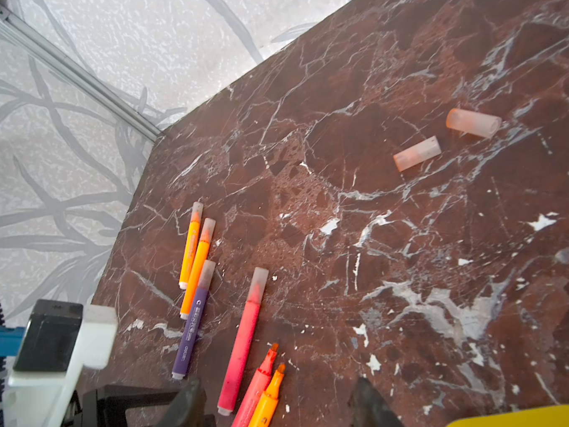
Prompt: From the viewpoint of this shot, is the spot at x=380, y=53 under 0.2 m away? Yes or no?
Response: No

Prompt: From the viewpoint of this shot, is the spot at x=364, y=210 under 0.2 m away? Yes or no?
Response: No

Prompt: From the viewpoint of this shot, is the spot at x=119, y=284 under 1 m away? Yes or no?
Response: Yes

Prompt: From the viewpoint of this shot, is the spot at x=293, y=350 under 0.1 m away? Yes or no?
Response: No

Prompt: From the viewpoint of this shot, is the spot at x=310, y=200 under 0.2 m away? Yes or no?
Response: No

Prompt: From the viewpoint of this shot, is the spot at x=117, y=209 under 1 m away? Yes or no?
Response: Yes

